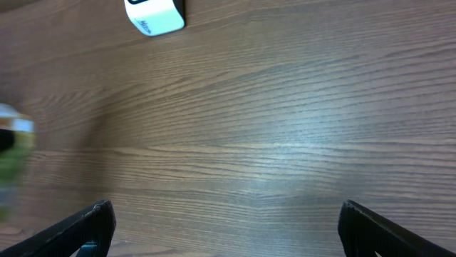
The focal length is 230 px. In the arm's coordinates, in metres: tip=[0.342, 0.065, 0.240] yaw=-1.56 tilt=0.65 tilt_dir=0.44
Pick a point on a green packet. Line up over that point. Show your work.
Green packet: at (16, 123)
Where the gripper would land: (278, 177)
Error right in the picture ~ -0.283 m
Error up in the picture ~ 0.064 m
Picture right, in the arm's axes = (cos(yaw), sin(yaw)) = (cos(-1.56), sin(-1.56)) = (0.011, -1.000)
Picture up, in the arm's axes = (-sin(yaw), cos(yaw)) = (1.000, 0.011)
Move = error right * picture right + error up * picture up = -0.283 * (0.011, -1.000) + 0.064 * (1.000, 0.011) = (0.061, 0.284) m
New position = tip + move = (0.342, 0.065) + (0.061, 0.284) = (0.403, 0.349) m
Length of the move = sqrt(0.061**2 + 0.284**2) = 0.290 m
Lined up already (within 0.02 m)? 0.290 >= 0.02, so no
